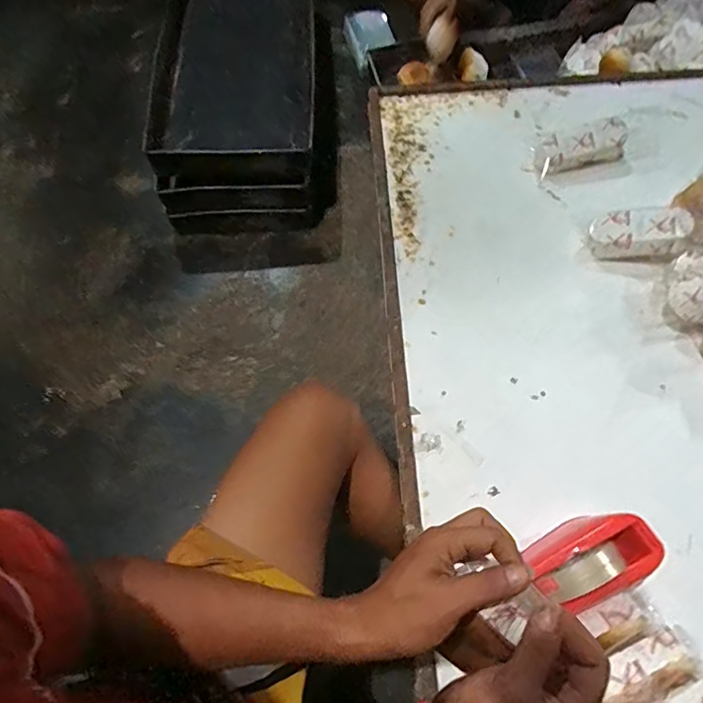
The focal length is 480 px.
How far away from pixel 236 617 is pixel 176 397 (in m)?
0.735

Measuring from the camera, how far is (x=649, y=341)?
720 mm

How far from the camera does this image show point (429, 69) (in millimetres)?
1196

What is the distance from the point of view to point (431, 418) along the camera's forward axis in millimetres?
680

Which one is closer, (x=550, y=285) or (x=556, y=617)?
(x=556, y=617)

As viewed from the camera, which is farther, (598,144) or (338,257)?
(338,257)

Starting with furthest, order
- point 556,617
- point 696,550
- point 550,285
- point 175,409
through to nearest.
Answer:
1. point 175,409
2. point 550,285
3. point 696,550
4. point 556,617

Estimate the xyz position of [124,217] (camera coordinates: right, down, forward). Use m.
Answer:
(-0.545, -0.319, 1.140)

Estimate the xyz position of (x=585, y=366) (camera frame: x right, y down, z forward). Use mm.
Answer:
(340, 23, 718)

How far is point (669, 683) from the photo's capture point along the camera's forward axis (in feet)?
1.600

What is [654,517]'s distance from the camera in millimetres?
629

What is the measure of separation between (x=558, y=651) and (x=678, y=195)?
0.823 m

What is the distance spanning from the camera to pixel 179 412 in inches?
39.63

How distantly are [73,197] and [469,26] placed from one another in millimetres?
1100

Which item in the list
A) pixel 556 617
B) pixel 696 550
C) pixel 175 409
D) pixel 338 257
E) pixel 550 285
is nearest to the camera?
pixel 556 617

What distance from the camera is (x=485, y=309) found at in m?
0.770

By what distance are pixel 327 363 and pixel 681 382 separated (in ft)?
2.060

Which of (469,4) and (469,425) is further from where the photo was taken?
(469,4)

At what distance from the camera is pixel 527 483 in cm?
64.6

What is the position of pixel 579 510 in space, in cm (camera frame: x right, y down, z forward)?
(29.3, 20.6, 63.0)

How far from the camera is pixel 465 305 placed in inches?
30.42

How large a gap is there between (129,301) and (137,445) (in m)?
0.364

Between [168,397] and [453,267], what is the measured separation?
65.1 cm
